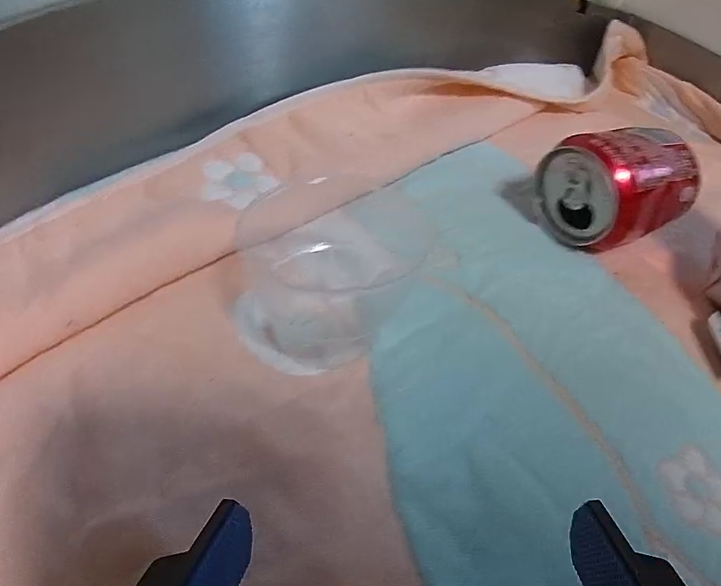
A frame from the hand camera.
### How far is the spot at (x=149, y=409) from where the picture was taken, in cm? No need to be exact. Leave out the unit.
16

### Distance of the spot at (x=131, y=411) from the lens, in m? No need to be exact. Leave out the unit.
0.16

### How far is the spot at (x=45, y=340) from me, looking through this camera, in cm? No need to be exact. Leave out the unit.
17

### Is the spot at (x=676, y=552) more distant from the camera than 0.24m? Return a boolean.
false

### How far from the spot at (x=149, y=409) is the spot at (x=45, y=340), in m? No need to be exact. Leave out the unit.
0.06

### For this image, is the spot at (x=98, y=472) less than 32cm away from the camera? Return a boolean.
true

